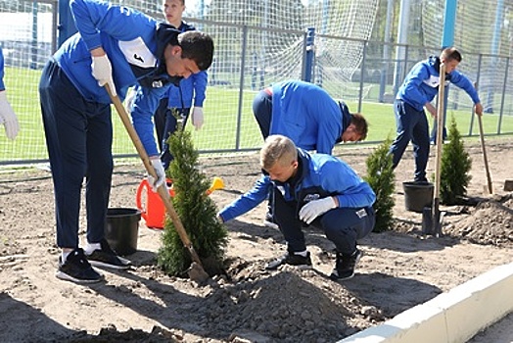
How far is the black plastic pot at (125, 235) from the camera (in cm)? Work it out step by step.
Edges: (123, 207), (123, 256)
Real size ≈ 37.1 cm
Apparent size = 256 - 207 = 49 px
Focal length ≈ 700 px
Depth = focal length · real size / apparent size = 700 · 37.1 / 49 = 530.0 cm
